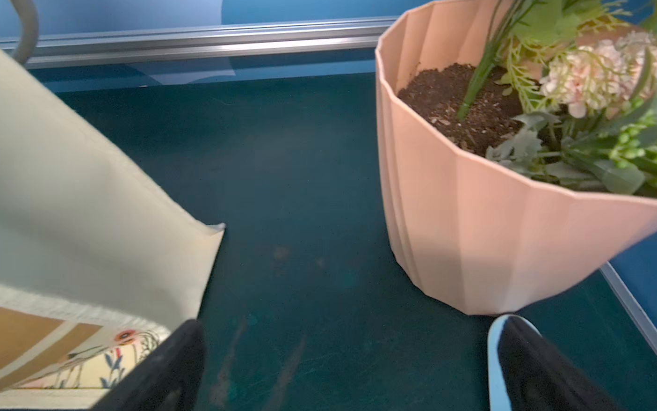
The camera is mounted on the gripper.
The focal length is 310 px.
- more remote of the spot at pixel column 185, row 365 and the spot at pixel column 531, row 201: spot at pixel column 531, row 201
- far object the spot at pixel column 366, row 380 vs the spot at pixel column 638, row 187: spot at pixel column 366, row 380
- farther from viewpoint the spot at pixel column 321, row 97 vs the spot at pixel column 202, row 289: spot at pixel column 321, row 97
